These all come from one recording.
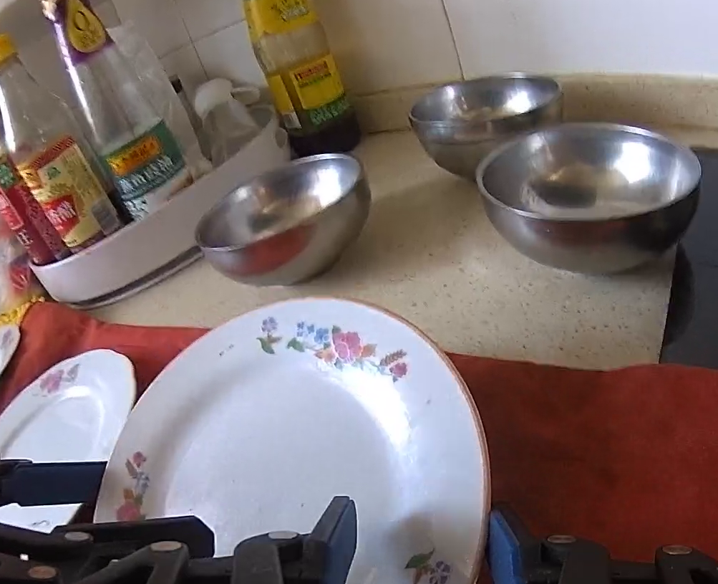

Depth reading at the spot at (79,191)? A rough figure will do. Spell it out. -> thirty-nine centimetres
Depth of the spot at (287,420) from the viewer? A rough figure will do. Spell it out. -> eighteen centimetres
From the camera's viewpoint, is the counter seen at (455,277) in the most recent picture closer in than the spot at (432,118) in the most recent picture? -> yes
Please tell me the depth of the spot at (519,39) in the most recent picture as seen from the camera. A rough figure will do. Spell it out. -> forty-two centimetres
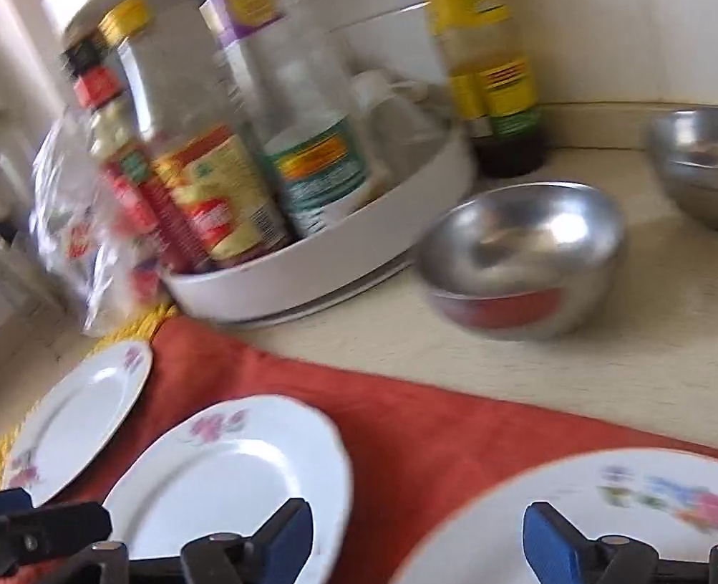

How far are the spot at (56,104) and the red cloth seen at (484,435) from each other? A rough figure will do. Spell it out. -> fifty-two centimetres
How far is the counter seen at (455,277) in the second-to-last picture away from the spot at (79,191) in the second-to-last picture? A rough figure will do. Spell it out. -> thirty-one centimetres
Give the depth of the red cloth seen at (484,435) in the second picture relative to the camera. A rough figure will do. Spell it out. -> twenty-three centimetres
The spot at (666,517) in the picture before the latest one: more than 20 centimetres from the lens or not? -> no
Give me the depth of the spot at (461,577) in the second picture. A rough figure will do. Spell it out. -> seventeen centimetres
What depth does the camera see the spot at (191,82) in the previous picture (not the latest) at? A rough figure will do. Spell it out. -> sixty-four centimetres
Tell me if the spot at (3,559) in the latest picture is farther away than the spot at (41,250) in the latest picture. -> no
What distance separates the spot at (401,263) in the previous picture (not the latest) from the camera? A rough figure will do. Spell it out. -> thirty-two centimetres
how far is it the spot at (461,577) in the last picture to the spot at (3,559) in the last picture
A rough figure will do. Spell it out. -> sixteen centimetres
